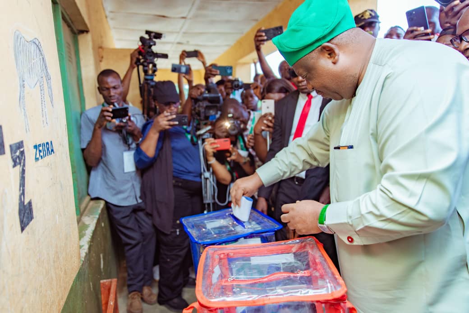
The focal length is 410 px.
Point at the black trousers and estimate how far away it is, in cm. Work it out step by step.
Position in the image: (177, 241)
Endpoints: (164, 303), (189, 180)
Size in the image = √((189 − 164)² + (303 − 180)²) = 126 px
Physical size ≈ 88.5 cm
Depth = focal length × physical size / size in the image = 410 × 88.5 / 126 = 288.0 cm
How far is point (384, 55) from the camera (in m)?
1.410
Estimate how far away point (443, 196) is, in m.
1.252
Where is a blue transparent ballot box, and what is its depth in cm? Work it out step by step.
Position in the image: (227, 230)
Endpoints: (188, 233), (281, 225)
Size in the image = √((281 − 188)² + (233 − 225)²) = 93 px
Physical size ≈ 42.6 cm
Depth = focal length × physical size / size in the image = 410 × 42.6 / 93 = 187.8 cm
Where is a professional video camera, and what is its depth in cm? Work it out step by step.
Position in the image: (148, 69)
Endpoints: (145, 116), (149, 30)
Size in the image = √((149 − 145)² + (116 − 30)²) = 86 px
Physical size ≈ 65.0 cm
Depth = focal length × physical size / size in the image = 410 × 65.0 / 86 = 309.9 cm
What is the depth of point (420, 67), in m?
1.306
